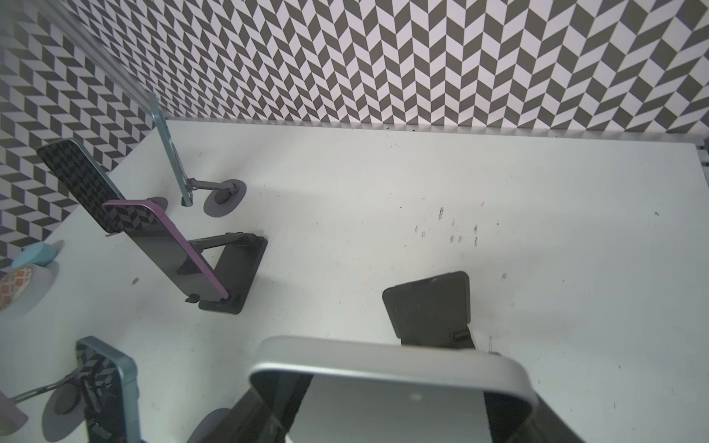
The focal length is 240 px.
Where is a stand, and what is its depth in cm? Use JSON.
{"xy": [429, 306], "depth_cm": 19.4}
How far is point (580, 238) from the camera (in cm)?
29.8
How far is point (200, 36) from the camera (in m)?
0.474
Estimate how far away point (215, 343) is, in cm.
33.2
